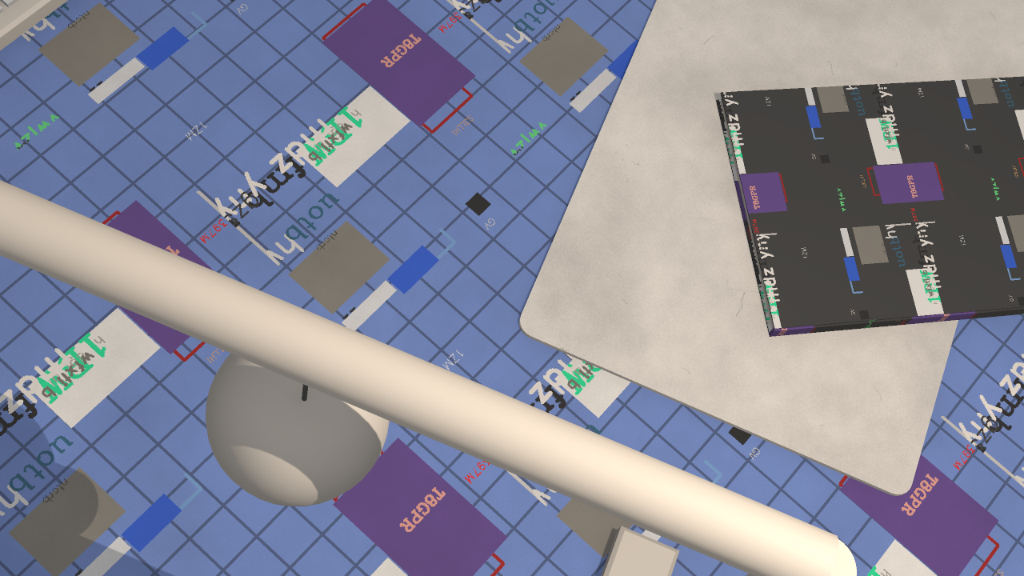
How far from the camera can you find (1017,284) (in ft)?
2.53

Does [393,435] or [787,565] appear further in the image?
[393,435]

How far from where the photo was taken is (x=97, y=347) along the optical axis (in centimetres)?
68.9

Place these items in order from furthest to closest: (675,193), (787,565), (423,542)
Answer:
(675,193) → (423,542) → (787,565)

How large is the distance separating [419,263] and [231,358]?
29.3cm

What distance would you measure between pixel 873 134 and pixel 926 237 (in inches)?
2.55

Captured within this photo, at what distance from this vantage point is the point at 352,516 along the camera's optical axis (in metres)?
0.68

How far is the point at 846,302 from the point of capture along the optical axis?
750 mm

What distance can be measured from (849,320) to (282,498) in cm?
39.3

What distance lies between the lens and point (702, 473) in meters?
0.71

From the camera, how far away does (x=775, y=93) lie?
792 millimetres

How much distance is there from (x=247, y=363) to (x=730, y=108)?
1.369 ft

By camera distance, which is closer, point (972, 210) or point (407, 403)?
point (407, 403)

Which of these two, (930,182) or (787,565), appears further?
(930,182)

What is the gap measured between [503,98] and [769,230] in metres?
0.16

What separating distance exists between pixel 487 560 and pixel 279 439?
0.893 feet

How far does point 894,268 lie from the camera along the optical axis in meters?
0.76

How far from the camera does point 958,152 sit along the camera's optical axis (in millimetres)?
796

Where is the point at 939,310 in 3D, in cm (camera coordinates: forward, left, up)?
(75.6, -22.3, -1.2)

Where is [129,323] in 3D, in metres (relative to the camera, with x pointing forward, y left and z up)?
(0.696, 0.184, -0.017)

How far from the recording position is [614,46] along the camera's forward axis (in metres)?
0.80

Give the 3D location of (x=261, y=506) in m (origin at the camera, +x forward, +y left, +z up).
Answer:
(0.673, 0.116, -0.101)

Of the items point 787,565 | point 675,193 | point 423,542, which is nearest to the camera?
point 787,565
